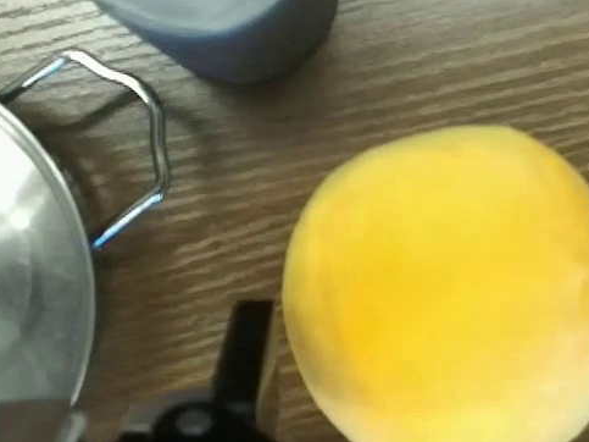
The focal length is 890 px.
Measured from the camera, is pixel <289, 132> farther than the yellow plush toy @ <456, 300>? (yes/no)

Yes

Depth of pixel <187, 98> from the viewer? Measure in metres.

About 0.216 m

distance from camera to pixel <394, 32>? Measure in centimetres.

About 21.0 cm

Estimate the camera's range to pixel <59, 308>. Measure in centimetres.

About 21.4 cm

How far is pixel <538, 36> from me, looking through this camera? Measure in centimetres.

About 20.6 cm

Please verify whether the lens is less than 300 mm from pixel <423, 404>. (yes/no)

Yes

